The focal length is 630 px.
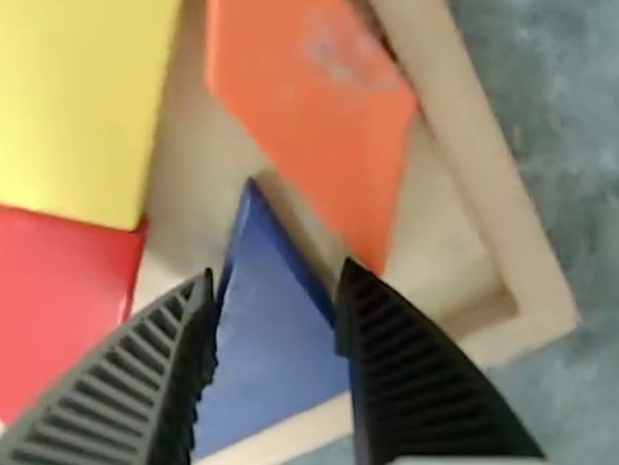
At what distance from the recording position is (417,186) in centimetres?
11.8

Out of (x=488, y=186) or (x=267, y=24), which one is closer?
(x=267, y=24)

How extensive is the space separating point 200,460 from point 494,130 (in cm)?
9.5

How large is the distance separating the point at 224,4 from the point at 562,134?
0.065m

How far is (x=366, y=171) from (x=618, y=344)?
0.239ft

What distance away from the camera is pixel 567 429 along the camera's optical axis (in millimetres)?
150

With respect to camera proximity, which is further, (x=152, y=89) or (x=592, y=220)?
(x=592, y=220)

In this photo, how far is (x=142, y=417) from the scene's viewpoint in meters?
0.089

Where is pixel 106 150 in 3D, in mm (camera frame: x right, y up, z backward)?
(-33, 13, -102)

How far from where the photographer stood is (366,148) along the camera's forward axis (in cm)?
10.6

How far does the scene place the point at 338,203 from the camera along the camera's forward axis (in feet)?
0.360

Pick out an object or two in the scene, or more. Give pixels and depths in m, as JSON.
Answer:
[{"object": "square wooden tray", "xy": [467, 140], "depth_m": 0.110}, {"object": "dark blue triangle", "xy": [263, 337], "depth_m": 0.129}, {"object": "yellow triangle", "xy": [33, 55], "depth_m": 0.095}]

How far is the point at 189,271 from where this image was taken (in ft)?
0.406

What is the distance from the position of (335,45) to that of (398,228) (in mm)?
40

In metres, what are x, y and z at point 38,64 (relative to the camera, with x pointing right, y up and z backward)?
(-0.042, 0.026, -0.095)

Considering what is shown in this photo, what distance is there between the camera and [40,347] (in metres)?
0.118

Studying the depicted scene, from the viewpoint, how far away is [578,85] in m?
0.113
